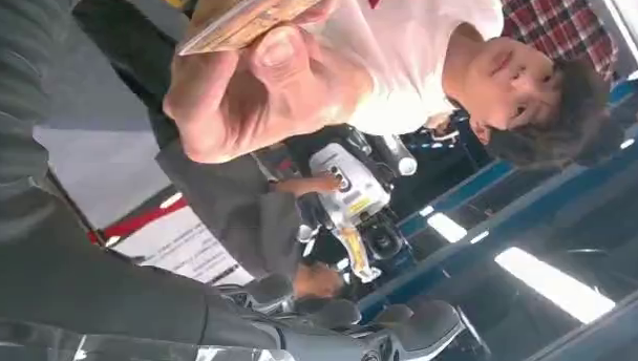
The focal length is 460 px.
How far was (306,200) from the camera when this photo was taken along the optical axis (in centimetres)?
219.1

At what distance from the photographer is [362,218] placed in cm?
214.7

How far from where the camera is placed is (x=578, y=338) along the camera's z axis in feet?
6.297

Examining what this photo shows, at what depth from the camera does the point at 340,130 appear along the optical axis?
2123 millimetres

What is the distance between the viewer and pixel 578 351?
6.300ft

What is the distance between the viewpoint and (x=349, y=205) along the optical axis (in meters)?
2.093
